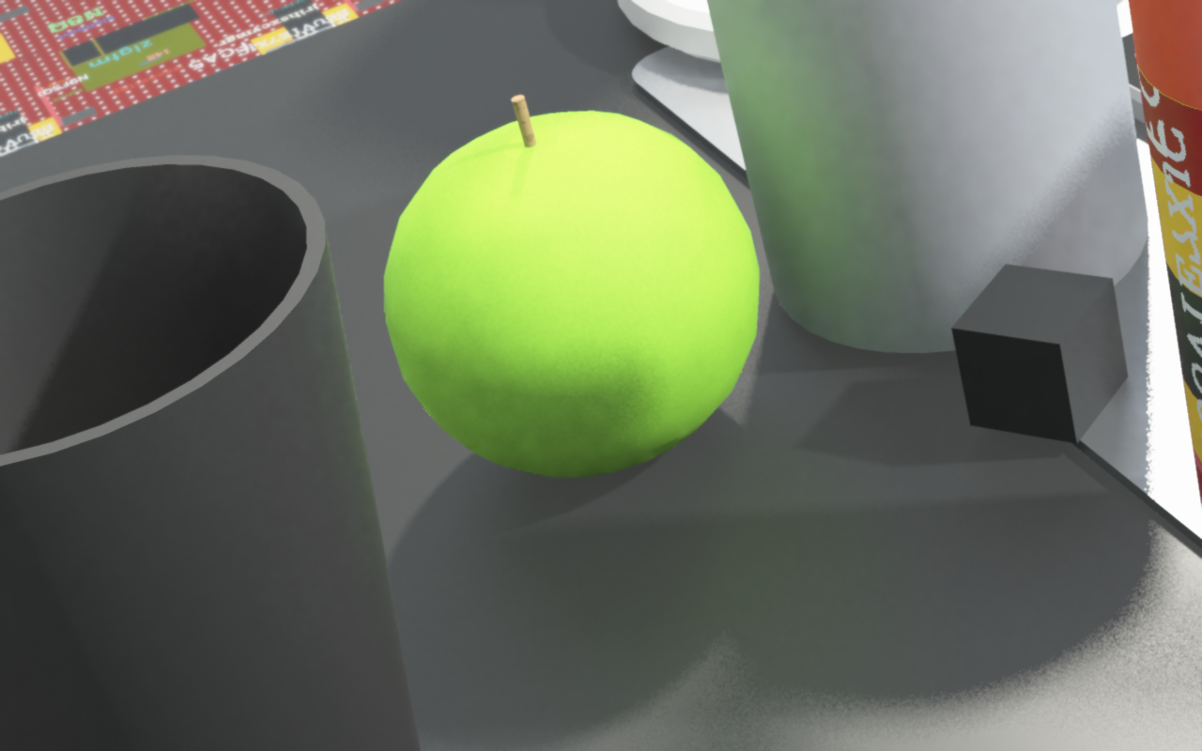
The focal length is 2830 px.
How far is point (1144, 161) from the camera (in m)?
0.618
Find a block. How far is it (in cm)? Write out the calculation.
Location: (1040, 352)
Opposite edges: (1028, 435), (1050, 269)
Size in pixels = sqrt((1050 - 1028)**2 + (435 - 269)**2) = 167 px
True size ~ 3.2 cm
Depth = focal length * true size / size in pixels = 2830 * 3.2 / 167 = 54.2 cm
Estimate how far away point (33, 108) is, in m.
2.722
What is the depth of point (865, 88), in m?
0.543
